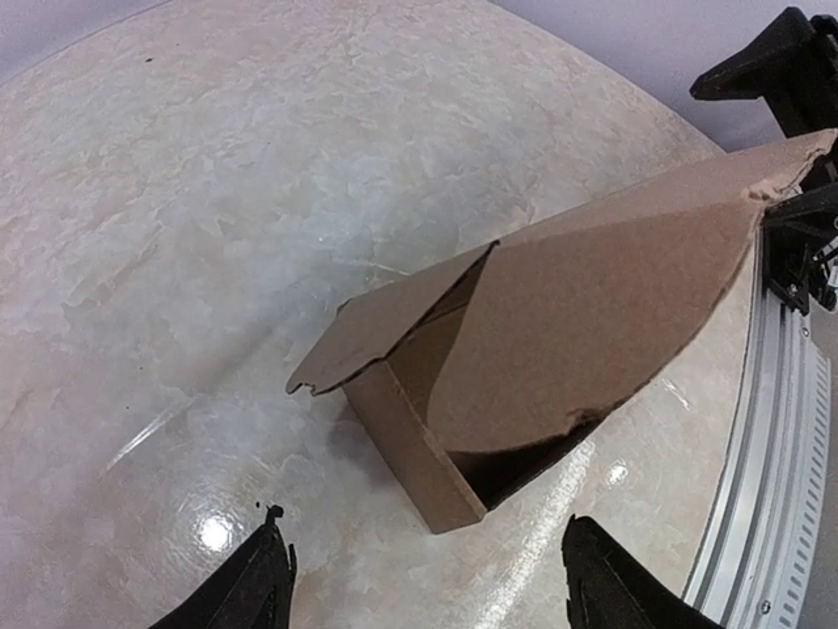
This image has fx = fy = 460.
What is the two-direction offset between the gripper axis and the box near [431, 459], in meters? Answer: 0.003m to the right, then 0.037m down.
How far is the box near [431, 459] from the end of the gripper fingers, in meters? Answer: 0.077m.
